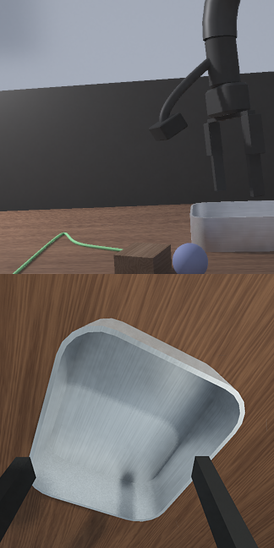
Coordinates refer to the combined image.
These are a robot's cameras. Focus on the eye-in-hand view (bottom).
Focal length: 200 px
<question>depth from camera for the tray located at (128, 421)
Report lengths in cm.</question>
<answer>The depth is 18.9 cm.</answer>
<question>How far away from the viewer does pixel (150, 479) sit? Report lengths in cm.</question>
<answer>I'd say 22.8 cm.</answer>
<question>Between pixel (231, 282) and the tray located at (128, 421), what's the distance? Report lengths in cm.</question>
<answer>About 13.3 cm.</answer>
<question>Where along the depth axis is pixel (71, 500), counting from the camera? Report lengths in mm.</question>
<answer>Roughly 181 mm.</answer>
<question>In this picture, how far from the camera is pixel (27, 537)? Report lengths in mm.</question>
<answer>It's about 298 mm away.</answer>
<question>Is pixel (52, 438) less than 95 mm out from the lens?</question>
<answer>No.</answer>
